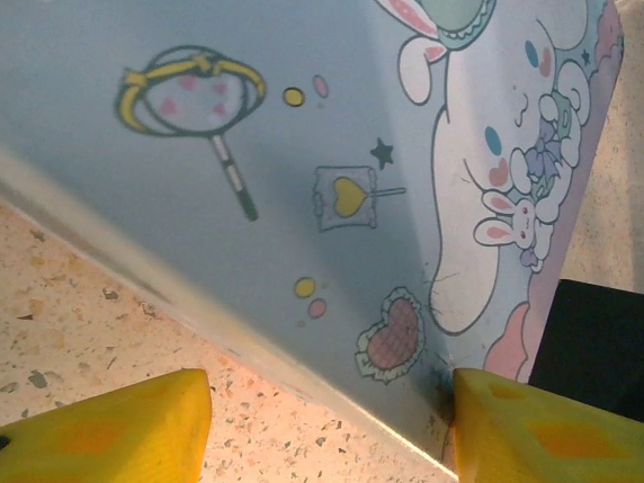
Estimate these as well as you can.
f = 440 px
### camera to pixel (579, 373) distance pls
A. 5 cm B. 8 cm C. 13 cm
C

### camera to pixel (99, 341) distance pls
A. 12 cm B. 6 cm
A

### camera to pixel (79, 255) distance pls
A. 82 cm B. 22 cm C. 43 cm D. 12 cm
D

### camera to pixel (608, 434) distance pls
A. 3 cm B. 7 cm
B

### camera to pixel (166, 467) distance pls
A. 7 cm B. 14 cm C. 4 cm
A

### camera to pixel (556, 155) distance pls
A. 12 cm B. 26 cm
A

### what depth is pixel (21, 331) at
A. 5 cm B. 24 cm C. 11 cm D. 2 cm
C

